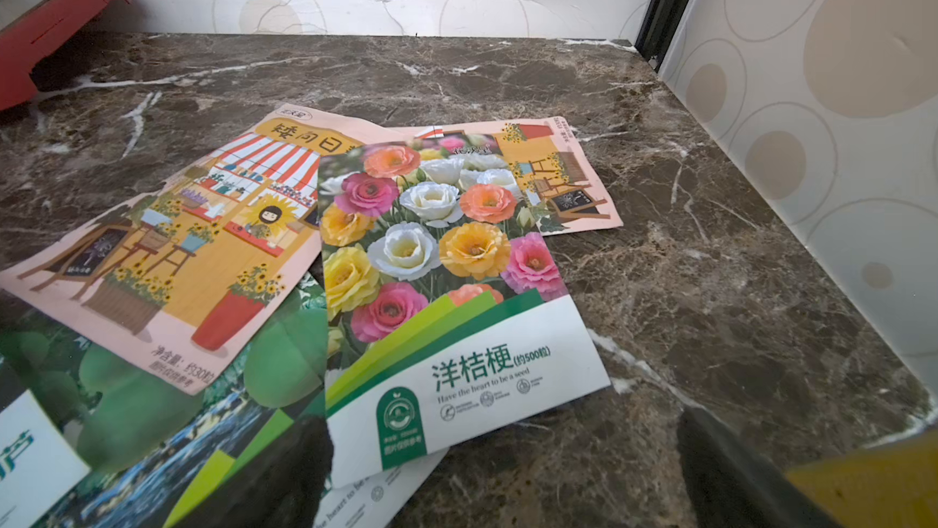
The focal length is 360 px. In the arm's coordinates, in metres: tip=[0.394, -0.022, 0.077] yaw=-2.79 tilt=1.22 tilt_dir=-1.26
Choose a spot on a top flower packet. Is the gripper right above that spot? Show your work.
Top flower packet: pixel (426, 220)
Spot straight below the gripper: (487, 482)
Offset right in the image: about -0.040 m
Offset up in the image: about 0.115 m
Image right, in the arm's axes = (cos(yaw), sin(yaw)) = (cos(-2.79), sin(-2.79)) = (-0.939, -0.344)
Image up, in the arm's axes = (-sin(yaw), cos(yaw)) = (0.344, -0.939)
Move = offset right * image right + offset up * image up = -0.040 * (-0.939, -0.344) + 0.115 * (0.344, -0.939) = (0.077, -0.094) m
New position = tip + move = (0.394, -0.022) + (0.077, -0.094) = (0.471, -0.116) m
Distance to move = sqrt(0.077^2 + (-0.094)^2) = 0.122 m
Lined up (within 0.02 m)? 0.122 >= 0.02, so no
